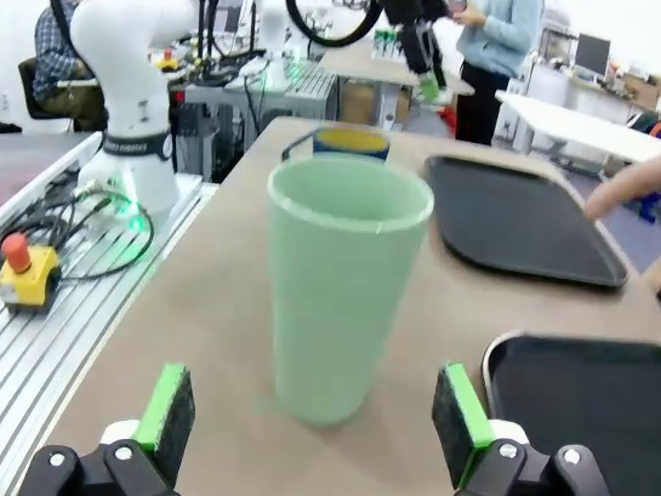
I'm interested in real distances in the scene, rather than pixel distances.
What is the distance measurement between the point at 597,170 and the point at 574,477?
428.6cm

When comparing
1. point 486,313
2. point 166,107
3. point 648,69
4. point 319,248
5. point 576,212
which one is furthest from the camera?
point 648,69

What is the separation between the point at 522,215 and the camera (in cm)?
60.0

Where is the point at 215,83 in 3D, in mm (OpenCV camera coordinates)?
(-489, -709, 1738)

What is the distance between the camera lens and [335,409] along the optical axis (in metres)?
0.275

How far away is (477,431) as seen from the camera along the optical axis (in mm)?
97

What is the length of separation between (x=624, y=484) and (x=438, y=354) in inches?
7.65

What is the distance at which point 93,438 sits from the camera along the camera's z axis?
9.59 inches

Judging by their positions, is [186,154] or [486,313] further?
[186,154]

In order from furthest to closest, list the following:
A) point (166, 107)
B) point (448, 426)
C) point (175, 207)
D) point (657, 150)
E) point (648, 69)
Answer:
point (648, 69) > point (657, 150) > point (175, 207) > point (166, 107) > point (448, 426)

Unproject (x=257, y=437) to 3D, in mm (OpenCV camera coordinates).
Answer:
(-48, 126, 270)

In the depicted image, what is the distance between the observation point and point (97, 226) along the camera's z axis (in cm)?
69.8

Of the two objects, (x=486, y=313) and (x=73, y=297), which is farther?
(x=73, y=297)

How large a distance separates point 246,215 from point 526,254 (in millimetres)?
348

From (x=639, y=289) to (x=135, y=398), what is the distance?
1.907 ft

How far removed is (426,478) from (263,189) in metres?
0.427

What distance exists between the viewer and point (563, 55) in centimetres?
389.8

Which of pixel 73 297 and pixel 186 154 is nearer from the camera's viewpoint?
pixel 73 297

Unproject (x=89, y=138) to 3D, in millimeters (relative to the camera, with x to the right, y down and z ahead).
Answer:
(-570, -261, 904)

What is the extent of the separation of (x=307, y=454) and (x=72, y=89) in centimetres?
220.5

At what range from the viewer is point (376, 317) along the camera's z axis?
0.227 m

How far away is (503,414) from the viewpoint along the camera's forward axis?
11.76 inches

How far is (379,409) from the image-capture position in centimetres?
30.0
